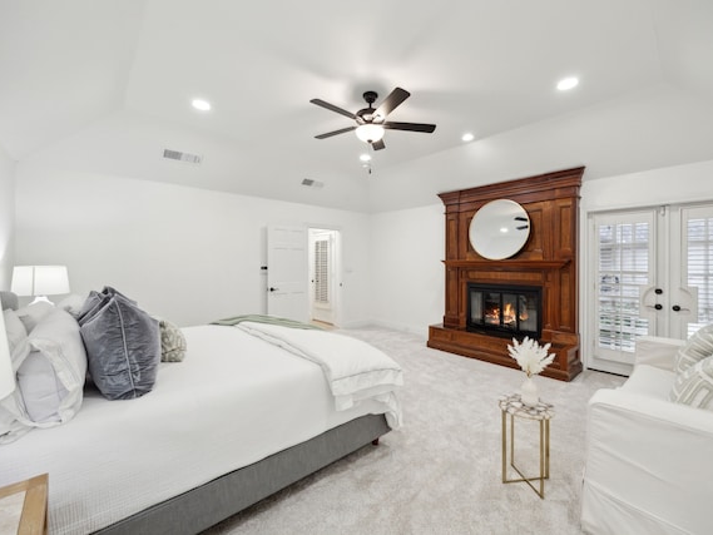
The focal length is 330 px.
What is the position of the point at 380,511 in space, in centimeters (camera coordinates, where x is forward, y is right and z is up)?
(172, 13, -129)

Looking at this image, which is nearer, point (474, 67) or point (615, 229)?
point (474, 67)

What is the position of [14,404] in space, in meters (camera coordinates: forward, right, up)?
(1.24, -1.24, -0.50)

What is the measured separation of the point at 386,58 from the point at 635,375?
2953mm

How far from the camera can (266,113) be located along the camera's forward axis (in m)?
3.43

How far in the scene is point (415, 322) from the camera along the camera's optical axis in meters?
6.11

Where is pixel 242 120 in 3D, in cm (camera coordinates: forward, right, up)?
(360, -123, 159)

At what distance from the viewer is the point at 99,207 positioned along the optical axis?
162 inches

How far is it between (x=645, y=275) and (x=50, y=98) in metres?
5.95

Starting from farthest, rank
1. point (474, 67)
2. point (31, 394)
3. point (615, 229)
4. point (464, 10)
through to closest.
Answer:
point (615, 229) > point (474, 67) > point (464, 10) > point (31, 394)

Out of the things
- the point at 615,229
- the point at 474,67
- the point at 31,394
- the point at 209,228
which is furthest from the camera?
the point at 209,228

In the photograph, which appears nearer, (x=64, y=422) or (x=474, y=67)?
(x=64, y=422)

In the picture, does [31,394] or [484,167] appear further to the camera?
[484,167]

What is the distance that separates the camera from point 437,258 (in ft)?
18.8

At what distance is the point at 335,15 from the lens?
2.09m

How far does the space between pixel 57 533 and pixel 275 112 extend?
3365mm

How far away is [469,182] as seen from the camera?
4871mm

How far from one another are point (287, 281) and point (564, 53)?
4.71 metres

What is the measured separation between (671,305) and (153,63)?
5.51 m

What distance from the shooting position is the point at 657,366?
2.39m

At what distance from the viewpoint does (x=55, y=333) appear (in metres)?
1.44

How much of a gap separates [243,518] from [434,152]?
4.42 m

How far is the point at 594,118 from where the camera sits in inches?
127
